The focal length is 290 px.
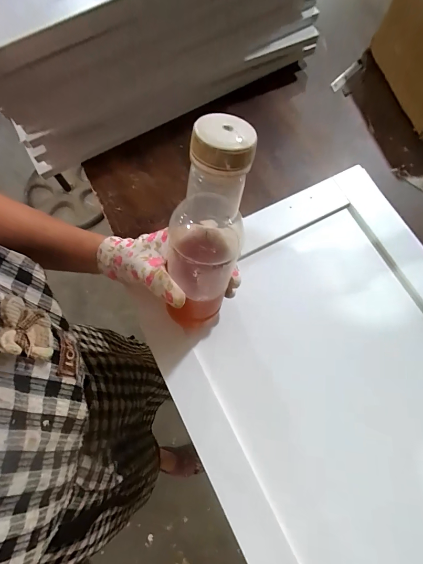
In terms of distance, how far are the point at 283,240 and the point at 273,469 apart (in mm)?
280

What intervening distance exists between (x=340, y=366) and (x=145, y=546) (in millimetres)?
1103

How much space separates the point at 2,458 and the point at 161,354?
17.4cm

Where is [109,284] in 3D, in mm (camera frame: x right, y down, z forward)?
(-399, 11, 1140)

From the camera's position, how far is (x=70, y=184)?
1.385 metres

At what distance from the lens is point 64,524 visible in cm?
30.7

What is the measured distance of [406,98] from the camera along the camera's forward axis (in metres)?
0.661

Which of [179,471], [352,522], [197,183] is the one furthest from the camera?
[179,471]

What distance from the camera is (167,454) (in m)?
1.059

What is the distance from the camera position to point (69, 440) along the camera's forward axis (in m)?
0.229

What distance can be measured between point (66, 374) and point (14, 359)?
0.041 meters

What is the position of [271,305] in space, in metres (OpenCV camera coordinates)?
(0.075, 0.030, 0.366)

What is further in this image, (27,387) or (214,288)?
(214,288)

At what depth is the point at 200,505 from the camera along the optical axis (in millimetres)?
1012

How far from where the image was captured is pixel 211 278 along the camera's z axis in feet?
0.879

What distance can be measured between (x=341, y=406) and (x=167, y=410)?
2.900ft

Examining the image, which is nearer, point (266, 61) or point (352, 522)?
point (352, 522)

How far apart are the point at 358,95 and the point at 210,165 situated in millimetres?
530

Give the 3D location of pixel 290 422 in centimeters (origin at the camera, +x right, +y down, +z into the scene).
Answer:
(9.6, 17.2, 34.9)

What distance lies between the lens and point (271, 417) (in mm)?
353

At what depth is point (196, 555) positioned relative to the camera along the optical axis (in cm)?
93.2

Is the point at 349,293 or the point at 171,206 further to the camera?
the point at 171,206

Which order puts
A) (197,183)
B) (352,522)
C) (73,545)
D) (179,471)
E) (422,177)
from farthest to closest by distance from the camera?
(179,471) → (422,177) → (73,545) → (352,522) → (197,183)
